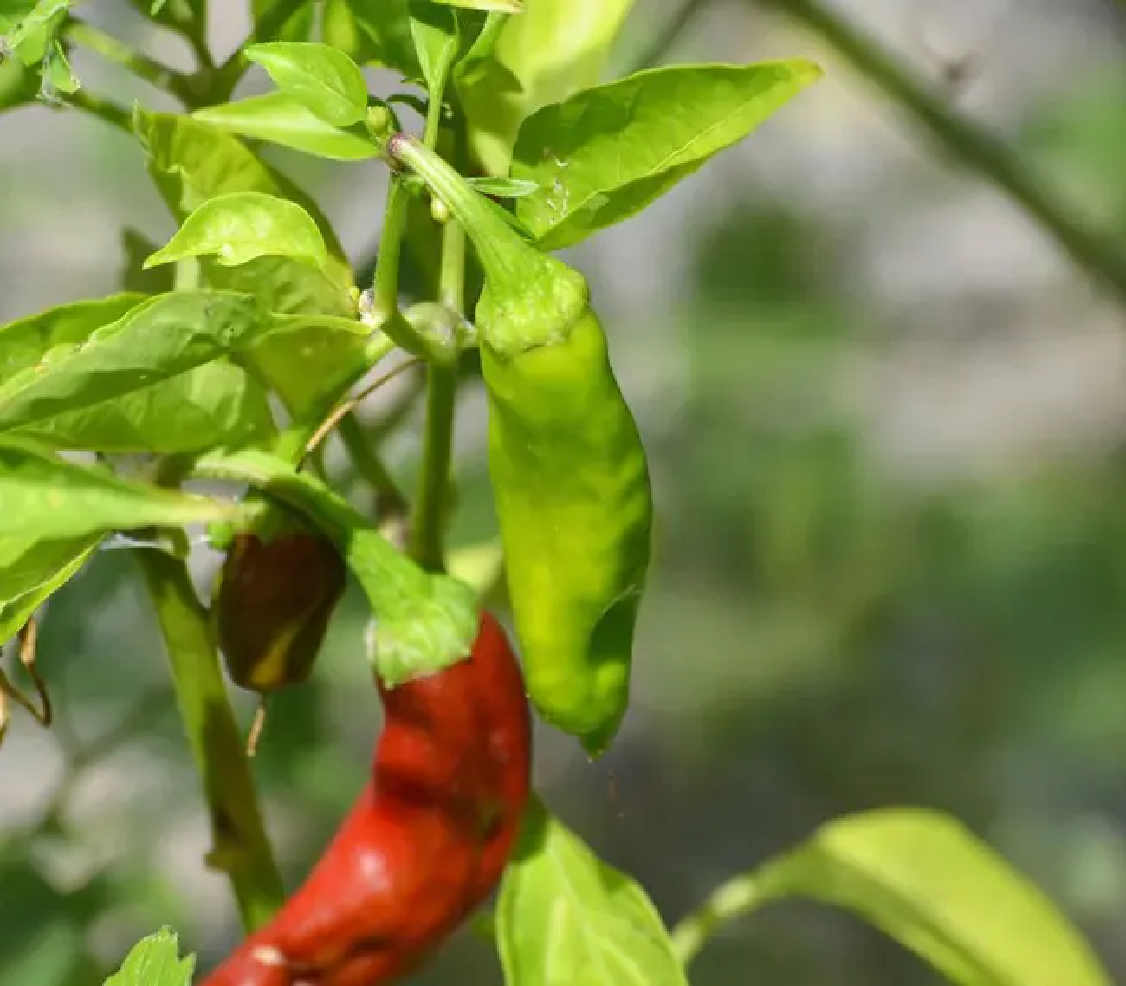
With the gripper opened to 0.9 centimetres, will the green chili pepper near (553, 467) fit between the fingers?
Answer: no
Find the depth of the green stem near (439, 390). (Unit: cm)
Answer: 29.3 centimetres, roughly.
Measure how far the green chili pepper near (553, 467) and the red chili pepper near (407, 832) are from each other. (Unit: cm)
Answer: It comes to 7.5 centimetres.
